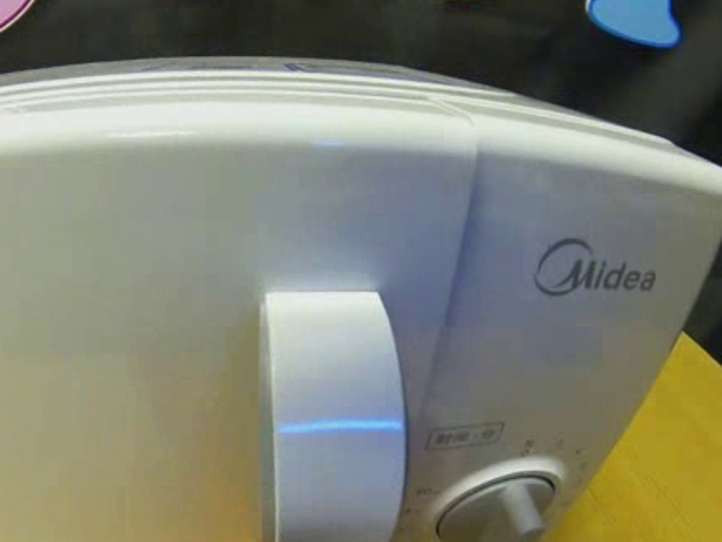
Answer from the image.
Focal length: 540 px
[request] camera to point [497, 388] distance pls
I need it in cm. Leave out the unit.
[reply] 10.6
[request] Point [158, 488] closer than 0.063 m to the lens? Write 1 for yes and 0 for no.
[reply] 0
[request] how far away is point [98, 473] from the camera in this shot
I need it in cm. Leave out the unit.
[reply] 9.8
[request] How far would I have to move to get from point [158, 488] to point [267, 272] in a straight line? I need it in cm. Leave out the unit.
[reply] 6.6
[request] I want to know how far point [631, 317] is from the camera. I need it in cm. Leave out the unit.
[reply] 10.5
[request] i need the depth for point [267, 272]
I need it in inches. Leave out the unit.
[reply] 3.3
